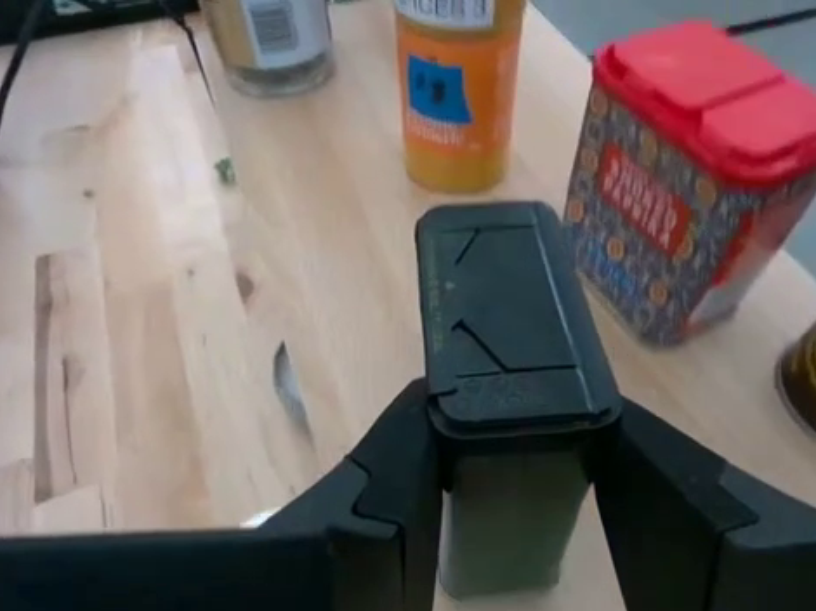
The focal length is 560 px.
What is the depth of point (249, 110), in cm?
27.4
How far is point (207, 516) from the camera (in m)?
0.301
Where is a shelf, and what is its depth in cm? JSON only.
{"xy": [134, 261], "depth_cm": 40.5}
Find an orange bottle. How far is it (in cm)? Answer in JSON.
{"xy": [460, 78], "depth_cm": 19.6}
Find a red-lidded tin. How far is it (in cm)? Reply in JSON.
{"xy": [697, 174], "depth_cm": 14.5}
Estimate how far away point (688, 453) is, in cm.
7.7
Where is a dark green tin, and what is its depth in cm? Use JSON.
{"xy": [504, 375], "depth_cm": 8.9}
